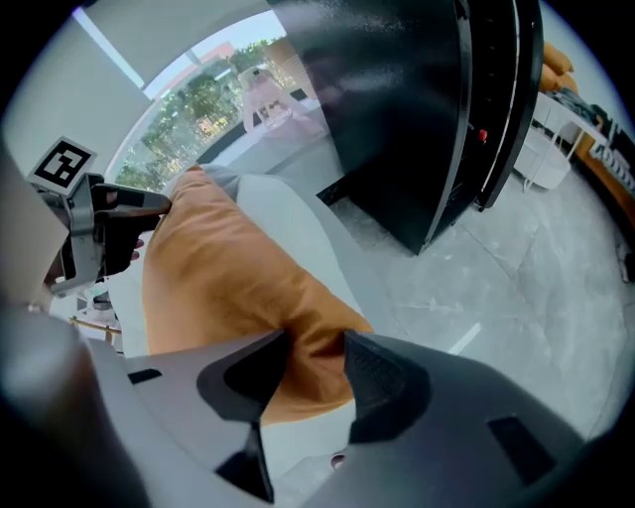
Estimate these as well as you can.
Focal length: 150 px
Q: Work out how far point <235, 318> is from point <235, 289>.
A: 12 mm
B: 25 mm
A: B
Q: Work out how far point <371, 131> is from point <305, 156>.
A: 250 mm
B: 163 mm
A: A
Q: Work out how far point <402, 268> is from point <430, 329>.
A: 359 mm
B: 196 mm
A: B
